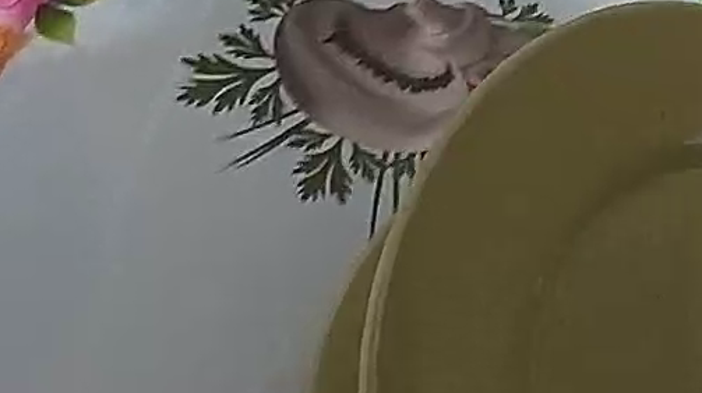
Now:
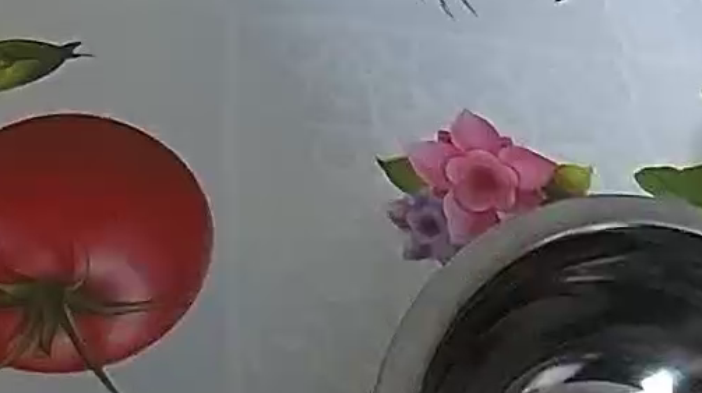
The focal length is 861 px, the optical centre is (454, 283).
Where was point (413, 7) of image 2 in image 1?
out of view
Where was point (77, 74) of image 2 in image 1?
out of view
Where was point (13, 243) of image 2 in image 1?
out of view
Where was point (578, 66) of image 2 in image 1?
out of view
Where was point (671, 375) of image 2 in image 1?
out of view
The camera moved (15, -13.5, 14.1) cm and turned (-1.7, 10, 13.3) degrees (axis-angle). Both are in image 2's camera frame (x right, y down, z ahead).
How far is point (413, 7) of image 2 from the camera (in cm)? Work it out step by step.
In image 1: out of view, so can't triangulate
Estimated depth ≈ 24.5 cm
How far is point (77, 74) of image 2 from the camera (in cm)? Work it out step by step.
In image 1: out of view, so can't triangulate
Estimated depth ≈ 19.6 cm
